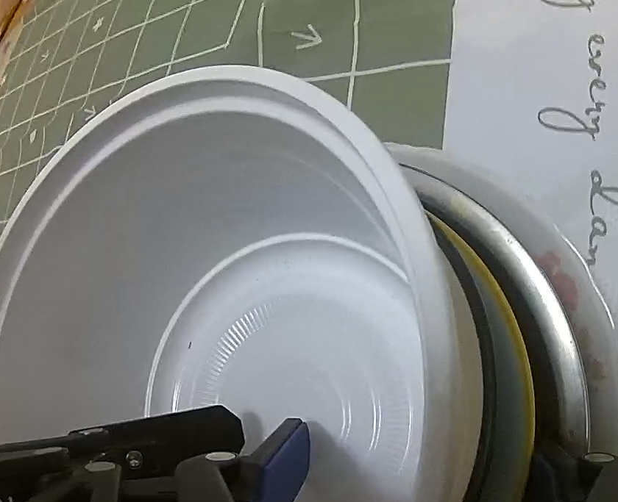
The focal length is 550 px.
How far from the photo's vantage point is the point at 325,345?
139 mm

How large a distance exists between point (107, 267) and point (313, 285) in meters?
0.056

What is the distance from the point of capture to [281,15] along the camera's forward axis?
26.7cm

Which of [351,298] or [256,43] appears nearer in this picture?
[351,298]

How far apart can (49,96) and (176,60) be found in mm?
181

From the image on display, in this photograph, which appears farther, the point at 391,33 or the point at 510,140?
the point at 391,33

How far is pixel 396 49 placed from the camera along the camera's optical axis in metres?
0.243

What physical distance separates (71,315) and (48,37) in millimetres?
470

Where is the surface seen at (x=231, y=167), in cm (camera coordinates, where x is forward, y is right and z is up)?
(12.7, -1.8, 2.0)

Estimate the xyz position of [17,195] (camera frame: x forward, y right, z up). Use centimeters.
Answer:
(42.7, -25.4, 5.2)

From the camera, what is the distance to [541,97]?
199 mm

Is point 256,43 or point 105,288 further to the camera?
point 256,43

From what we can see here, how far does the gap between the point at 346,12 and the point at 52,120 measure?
283mm

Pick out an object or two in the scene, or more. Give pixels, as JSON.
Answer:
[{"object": "steel bowl", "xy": [554, 335]}]

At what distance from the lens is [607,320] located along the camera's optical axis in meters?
0.167

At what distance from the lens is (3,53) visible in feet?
1.880

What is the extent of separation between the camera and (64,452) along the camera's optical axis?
0.341 feet

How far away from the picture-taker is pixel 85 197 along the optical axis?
5.14 inches
